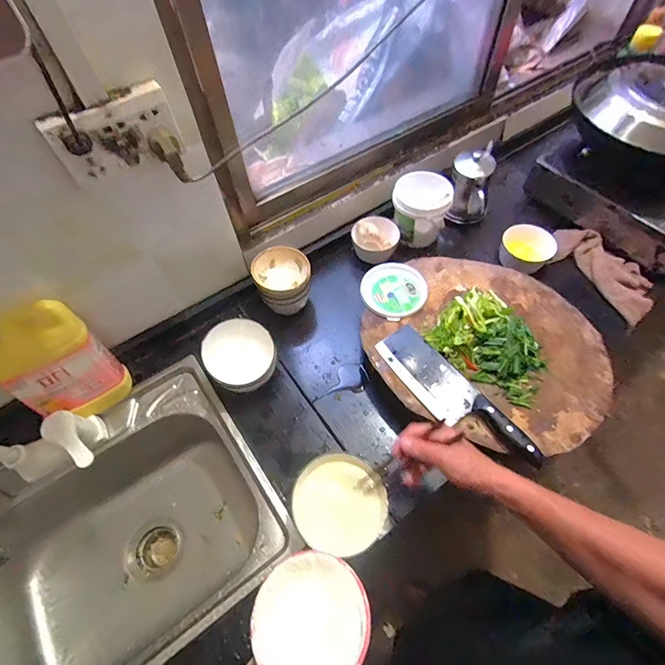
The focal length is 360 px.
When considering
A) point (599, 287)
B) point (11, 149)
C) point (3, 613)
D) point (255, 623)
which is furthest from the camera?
point (599, 287)

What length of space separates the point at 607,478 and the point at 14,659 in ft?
5.46

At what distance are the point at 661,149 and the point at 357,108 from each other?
0.67 metres

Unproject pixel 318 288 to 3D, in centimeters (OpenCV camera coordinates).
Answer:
(-3.1, -9.8, 81.5)

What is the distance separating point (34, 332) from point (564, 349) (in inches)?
34.15

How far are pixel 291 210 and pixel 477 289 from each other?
1.336ft

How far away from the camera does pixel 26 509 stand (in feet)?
2.30

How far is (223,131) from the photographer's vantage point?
56.7cm

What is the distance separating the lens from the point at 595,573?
36.3cm

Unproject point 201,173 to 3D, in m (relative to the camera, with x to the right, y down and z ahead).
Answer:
(-0.204, -0.247, 0.566)

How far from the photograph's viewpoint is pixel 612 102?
662mm

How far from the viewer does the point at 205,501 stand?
752mm

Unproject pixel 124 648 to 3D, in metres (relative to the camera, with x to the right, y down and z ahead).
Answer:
(-0.351, 0.534, 0.615)

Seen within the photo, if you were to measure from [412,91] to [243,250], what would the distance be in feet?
2.10

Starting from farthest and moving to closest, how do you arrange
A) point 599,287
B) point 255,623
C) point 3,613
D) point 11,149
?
1. point 599,287
2. point 3,613
3. point 11,149
4. point 255,623

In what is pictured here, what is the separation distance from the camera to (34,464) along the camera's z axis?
571 millimetres

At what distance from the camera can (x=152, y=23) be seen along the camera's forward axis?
0.42m

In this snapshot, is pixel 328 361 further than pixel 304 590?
Yes

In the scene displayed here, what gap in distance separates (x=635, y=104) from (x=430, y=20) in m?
0.58

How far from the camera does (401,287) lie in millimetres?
709

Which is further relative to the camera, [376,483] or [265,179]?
[265,179]

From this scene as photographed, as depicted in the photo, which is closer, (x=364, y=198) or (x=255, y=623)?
(x=255, y=623)

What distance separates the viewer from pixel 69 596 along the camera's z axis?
657mm
